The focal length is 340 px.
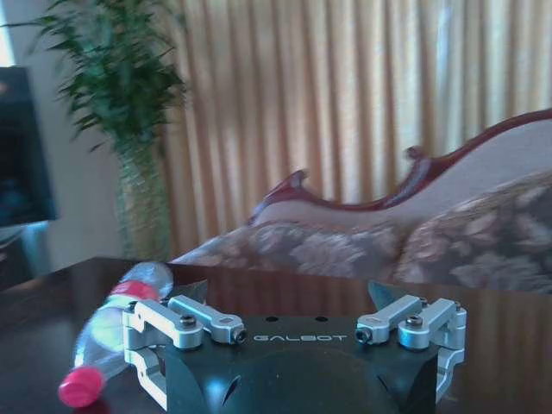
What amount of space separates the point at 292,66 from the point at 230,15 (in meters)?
0.59

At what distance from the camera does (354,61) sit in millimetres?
2046

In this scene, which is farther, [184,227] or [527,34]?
[184,227]

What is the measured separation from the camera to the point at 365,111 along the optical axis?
2083 mm

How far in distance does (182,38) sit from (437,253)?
90.03 inches

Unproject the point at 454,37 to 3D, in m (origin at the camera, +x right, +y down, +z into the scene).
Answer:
(0.987, -0.934, 1.821)

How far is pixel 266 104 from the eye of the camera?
234.4cm

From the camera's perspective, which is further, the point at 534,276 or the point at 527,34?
the point at 527,34

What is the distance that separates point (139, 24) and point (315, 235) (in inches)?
62.36

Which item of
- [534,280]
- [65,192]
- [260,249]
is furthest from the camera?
[65,192]

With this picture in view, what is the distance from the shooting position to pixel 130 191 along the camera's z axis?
81.95 inches

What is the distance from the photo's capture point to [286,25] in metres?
2.18

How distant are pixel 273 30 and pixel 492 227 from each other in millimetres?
1788

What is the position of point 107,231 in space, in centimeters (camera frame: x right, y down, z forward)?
(-137.8, 18.9, 280.1)

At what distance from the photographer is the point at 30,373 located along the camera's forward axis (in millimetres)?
366

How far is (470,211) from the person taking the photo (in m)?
1.26

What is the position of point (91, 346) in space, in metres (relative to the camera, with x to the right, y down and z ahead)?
(-0.183, 0.139, 0.338)

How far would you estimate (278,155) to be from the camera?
239.4cm

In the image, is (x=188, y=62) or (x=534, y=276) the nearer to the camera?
(x=534, y=276)

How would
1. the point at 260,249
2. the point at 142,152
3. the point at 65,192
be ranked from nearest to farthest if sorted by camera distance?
the point at 260,249 → the point at 142,152 → the point at 65,192

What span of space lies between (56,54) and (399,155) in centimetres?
245.9

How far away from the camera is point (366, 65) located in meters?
2.03

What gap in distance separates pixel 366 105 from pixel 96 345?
2044 millimetres
